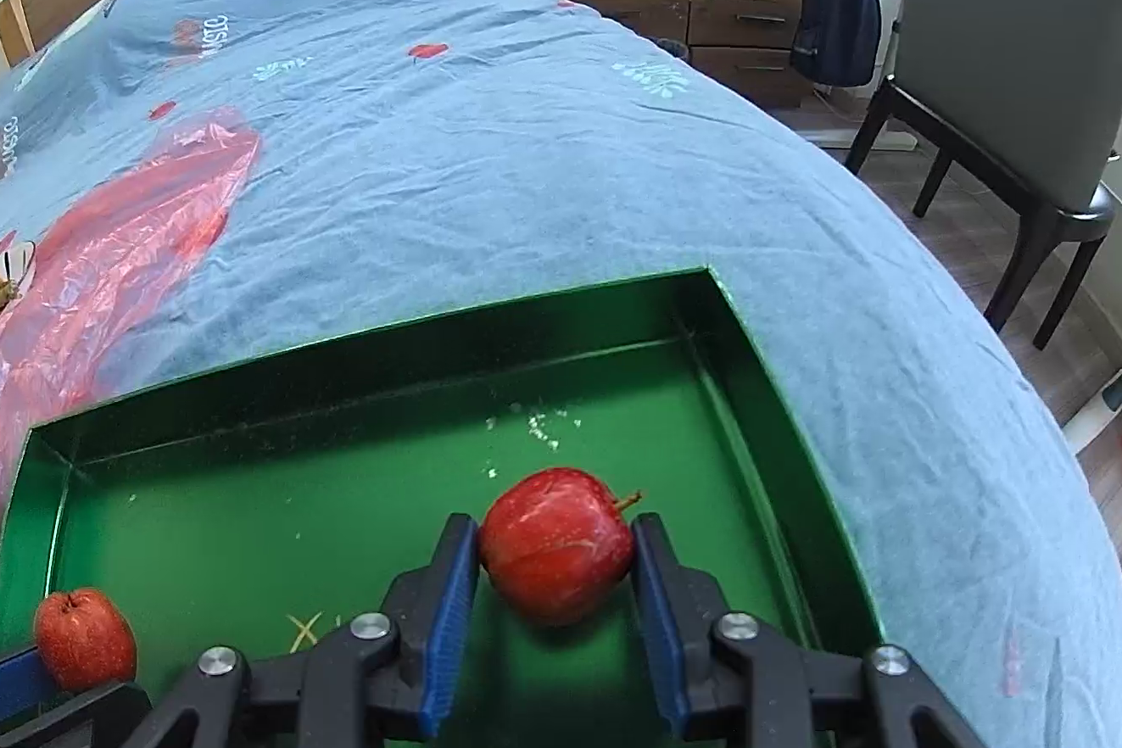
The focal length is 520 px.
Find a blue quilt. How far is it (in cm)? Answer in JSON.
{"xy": [483, 146], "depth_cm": 27.5}
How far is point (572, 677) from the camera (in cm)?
12.3
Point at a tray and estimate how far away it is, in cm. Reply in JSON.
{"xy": [746, 349], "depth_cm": 14.5}
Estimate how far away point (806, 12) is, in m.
0.943
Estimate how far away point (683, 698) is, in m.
0.066
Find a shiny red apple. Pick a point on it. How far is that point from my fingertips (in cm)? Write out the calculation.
Where the fingertips would meet: pixel (556, 535), depth: about 12.9 cm
Shiny red apple: pixel (557, 557), depth: about 10.2 cm
Ahead = object depth - fingertip depth = 10.2 - 12.9 = -2.7 cm
Right of the fingertips: about 0.0 cm
Down from the fingertips: about -0.3 cm
Straight-line distance = sqrt(ahead^2 + right^2 + down^2) = sqrt((-2.7)^2 + 0.0^2 + (-0.3)^2) = 2.7 cm
